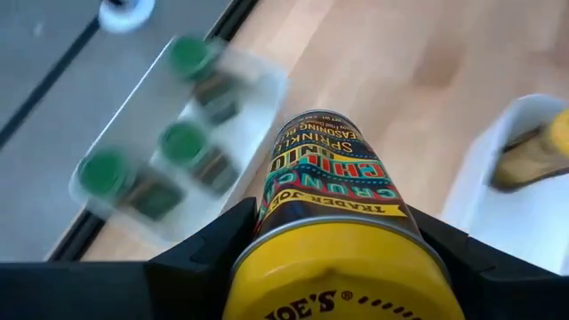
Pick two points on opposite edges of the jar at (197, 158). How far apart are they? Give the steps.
Actual size ≈ 2.9 cm
Edges: (186, 170), (211, 144)
Apparent size = √((211 - 186)² + (170 - 144)²) = 36 px
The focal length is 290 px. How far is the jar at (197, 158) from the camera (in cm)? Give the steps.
Depth = focal length × actual size / apparent size = 290 × 2.9 / 36 = 23.4 cm
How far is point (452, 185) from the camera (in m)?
0.321
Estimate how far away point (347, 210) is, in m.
0.069
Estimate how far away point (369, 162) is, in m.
0.097
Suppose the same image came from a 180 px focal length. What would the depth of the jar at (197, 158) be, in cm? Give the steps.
Depth = focal length × actual size / apparent size = 180 × 2.9 / 36 = 14.5 cm
